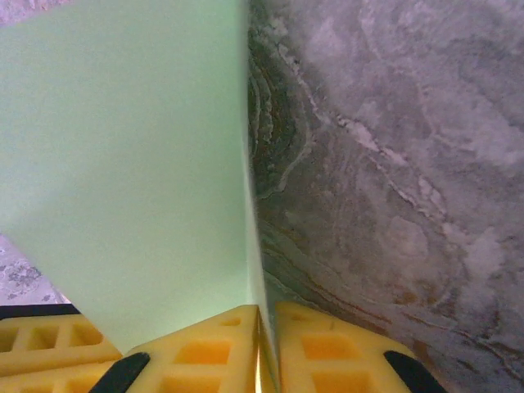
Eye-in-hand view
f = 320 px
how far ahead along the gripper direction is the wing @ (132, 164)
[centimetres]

1.9 centimetres

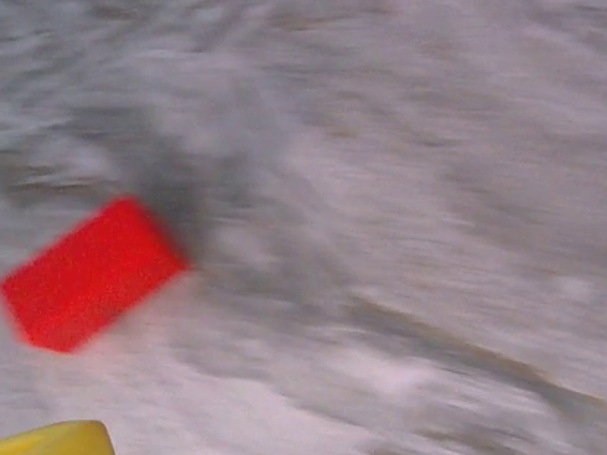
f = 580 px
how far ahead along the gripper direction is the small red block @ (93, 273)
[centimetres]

11.8 centimetres

